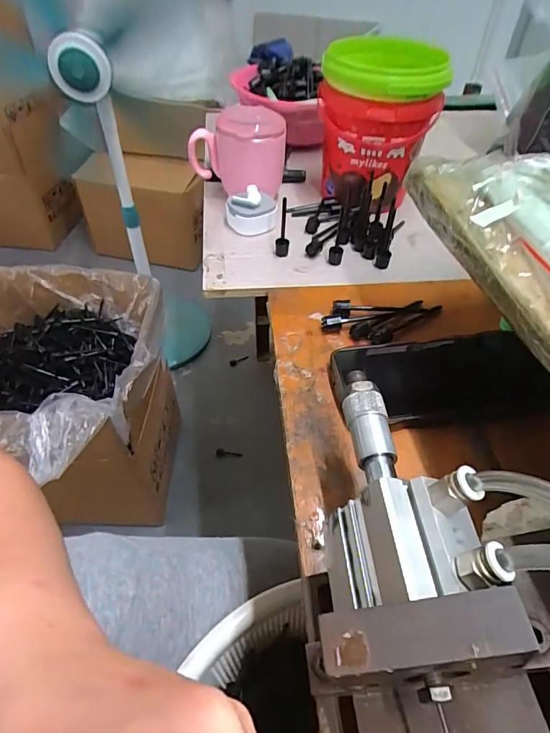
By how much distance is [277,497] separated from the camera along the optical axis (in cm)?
102.1

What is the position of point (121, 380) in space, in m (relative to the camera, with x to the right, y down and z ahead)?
(-0.241, 0.022, 0.692)

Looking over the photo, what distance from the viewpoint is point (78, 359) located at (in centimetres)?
83.8

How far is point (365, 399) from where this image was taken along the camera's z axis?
25.4 cm

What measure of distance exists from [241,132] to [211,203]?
0.315ft

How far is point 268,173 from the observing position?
0.56 metres

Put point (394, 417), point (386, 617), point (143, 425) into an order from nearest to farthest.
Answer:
point (386, 617)
point (394, 417)
point (143, 425)

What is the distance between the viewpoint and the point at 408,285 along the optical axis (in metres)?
0.44

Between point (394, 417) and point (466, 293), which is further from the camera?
point (466, 293)

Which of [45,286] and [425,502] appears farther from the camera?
[45,286]

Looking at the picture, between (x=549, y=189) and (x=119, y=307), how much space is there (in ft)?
2.65

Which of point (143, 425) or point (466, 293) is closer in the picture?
point (466, 293)

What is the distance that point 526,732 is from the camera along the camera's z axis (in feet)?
0.59

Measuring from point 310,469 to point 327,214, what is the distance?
0.34 m

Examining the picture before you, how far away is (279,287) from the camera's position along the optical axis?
445 millimetres

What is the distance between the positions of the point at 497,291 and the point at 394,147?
310 mm

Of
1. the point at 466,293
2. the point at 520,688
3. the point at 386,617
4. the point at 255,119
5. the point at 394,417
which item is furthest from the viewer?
the point at 255,119

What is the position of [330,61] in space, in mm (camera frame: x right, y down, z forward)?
(60, -330, 477)

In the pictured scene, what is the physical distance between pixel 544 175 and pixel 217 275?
28.7 centimetres

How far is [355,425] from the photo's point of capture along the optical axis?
0.25 metres

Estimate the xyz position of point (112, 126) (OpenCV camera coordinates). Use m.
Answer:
(-0.339, -0.501, 0.921)

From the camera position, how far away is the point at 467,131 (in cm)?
74.2

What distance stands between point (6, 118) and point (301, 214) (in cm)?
133.7
